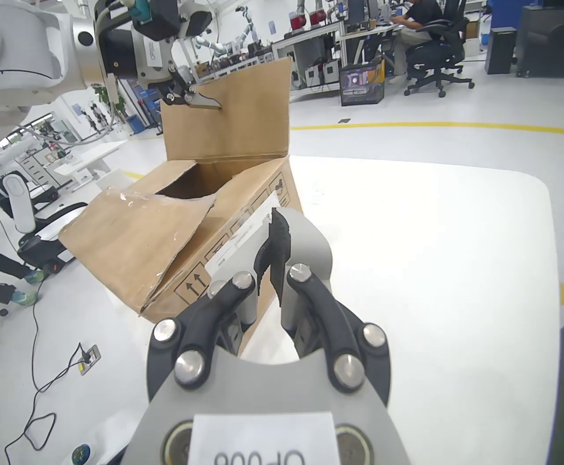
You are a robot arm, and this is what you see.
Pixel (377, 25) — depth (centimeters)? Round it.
The camera is 246cm from pixel (377, 25).
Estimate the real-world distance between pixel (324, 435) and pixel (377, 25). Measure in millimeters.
3803mm
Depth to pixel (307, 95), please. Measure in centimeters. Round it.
Roughly 351cm from the viewpoint.
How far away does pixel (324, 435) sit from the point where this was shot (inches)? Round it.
Somewhere near 2in.
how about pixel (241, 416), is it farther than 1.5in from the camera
Yes.
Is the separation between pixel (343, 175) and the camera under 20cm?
No.
